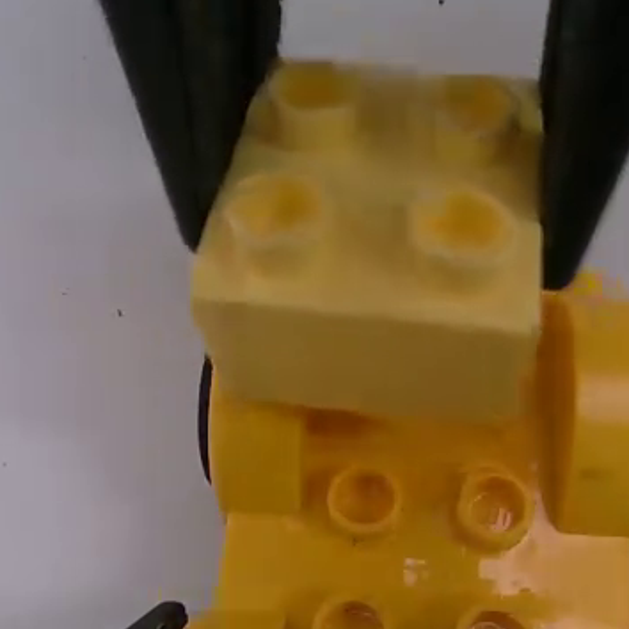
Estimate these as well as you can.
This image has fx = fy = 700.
Question: Tell me if the pale yellow two-by-two block at [374, 246] is wider than 7 centimeters.
Answer: No

Question: Say the depth of the pale yellow two-by-two block at [374, 246]. [cm]
Answer: 6.7

